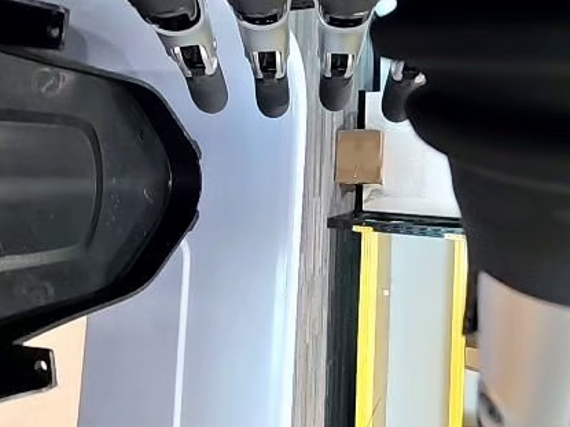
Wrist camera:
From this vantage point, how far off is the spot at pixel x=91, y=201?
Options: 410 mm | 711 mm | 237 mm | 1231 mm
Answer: 237 mm
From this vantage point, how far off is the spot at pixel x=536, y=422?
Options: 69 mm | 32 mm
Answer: 69 mm
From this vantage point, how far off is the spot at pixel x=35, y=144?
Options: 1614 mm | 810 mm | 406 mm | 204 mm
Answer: 204 mm
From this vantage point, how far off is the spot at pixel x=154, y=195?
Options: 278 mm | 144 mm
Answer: 278 mm
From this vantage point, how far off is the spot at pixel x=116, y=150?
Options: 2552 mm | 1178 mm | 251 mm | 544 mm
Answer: 251 mm
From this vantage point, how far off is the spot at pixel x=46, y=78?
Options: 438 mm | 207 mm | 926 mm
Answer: 207 mm
